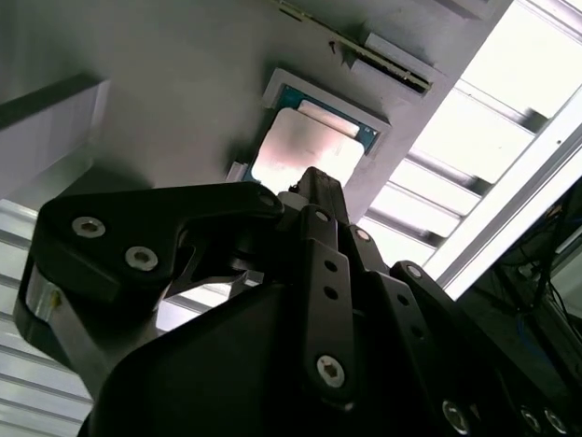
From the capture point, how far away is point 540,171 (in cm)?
19.1

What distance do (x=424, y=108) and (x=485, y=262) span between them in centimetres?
11.0

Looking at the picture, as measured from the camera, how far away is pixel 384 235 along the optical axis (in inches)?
8.57

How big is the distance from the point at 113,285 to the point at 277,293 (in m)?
0.04

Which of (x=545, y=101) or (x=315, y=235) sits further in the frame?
(x=545, y=101)

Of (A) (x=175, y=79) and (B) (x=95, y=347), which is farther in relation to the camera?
(A) (x=175, y=79)

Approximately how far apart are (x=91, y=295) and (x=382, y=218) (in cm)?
16.8

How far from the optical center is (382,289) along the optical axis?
9.8 cm

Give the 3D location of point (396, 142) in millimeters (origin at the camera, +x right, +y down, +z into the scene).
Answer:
(52, -37, 179)

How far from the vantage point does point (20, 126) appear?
12.2 centimetres

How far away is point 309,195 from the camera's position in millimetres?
148

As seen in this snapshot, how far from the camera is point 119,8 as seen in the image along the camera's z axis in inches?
6.01

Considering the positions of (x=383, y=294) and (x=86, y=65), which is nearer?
(x=383, y=294)

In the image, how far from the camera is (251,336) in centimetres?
7.4

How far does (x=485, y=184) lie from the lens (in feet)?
0.65

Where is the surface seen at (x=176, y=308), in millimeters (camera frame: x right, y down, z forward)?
(-79, 62, 257)

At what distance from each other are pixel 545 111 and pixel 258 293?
0.17 metres

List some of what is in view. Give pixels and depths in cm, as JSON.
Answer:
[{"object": "cpu", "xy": [308, 148], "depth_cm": 16.7}]
